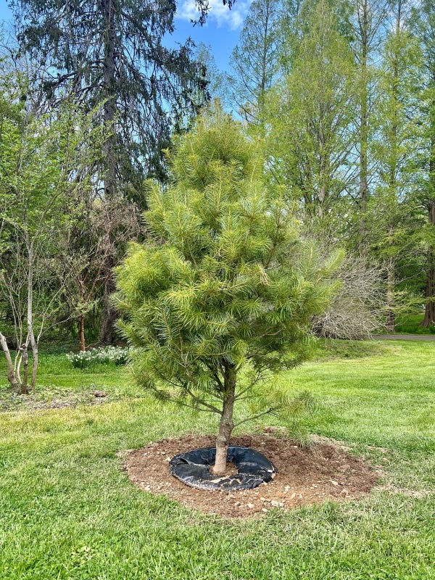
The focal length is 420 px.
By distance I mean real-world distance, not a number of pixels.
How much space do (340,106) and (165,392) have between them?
11939 millimetres

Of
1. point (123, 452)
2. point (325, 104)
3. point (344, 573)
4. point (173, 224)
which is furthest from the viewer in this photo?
point (325, 104)

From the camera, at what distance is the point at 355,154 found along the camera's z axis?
1321 centimetres

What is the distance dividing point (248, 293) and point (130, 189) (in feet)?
30.6

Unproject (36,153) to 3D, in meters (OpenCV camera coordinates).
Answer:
(-2.55, -1.93, 5.90)

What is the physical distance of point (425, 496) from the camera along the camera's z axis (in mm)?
2775

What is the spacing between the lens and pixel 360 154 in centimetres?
1330

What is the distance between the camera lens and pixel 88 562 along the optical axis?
6.68 ft

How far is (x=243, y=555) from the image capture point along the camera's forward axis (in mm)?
2074

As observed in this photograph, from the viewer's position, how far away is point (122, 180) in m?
11.6

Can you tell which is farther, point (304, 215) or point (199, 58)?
point (199, 58)

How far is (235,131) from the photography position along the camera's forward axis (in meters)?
3.26

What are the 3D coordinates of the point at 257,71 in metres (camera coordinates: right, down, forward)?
(1.65, -8.96, 17.12)

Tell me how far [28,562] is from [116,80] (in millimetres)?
12003

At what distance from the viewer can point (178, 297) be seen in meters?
2.57

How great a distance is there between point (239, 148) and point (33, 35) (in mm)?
10797

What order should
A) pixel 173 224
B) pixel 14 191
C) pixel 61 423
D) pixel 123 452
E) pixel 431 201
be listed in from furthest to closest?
pixel 431 201, pixel 14 191, pixel 61 423, pixel 123 452, pixel 173 224

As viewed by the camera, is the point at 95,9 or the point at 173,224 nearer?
the point at 173,224

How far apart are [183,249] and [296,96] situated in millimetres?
11694

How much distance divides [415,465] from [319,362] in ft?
24.5

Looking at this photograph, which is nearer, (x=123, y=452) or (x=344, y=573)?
(x=344, y=573)

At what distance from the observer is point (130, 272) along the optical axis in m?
2.91

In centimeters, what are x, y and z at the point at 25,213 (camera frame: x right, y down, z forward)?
(-267, -106, 581)
